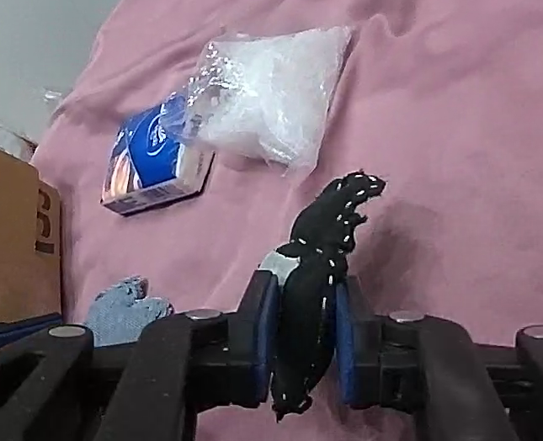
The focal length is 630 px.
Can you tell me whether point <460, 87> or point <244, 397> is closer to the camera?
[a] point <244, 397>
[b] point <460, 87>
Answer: a
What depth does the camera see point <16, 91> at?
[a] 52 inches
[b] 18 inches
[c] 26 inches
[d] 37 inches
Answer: a
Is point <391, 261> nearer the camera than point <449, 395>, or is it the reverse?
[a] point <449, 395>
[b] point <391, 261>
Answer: a
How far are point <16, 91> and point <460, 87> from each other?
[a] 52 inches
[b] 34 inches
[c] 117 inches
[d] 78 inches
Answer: a
